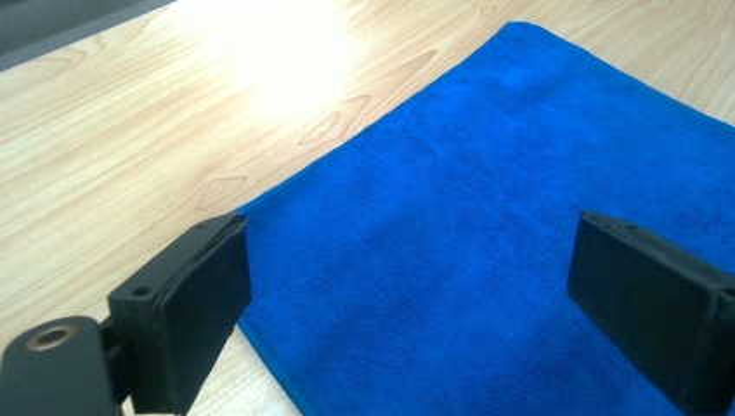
For this photo, is the surface at [290, 139] or the surface at [430, 286] closer to the camera? The surface at [430, 286]
Tell me the distance from the viewpoint to the cloth at [486, 215]. (in inches) 8.1 inches
Camera distance of the surface at [309, 236]? (in inches) 7.7 inches
Find the depth of the surface at [195, 318]. (in inches) 2.8 inches
